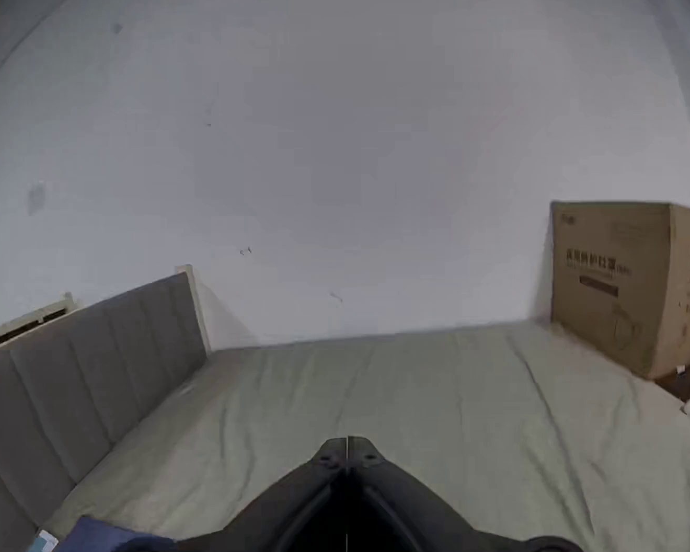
Comparing pixel (118, 119) with pixel (171, 406), the nearer to the camera is pixel (171, 406).
The distance of pixel (287, 346) from pixel (118, 119) is about 133 centimetres.
The z-distance from the camera to pixel (598, 313) is 77 centimetres.
The distance from the camera to pixel (287, 346) is 113 centimetres.
Along the camera's viewing axis, pixel (513, 183) is 102 centimetres out.
Depth comparison of pixel (204, 532) and pixel (525, 272): the farther is pixel (525, 272).
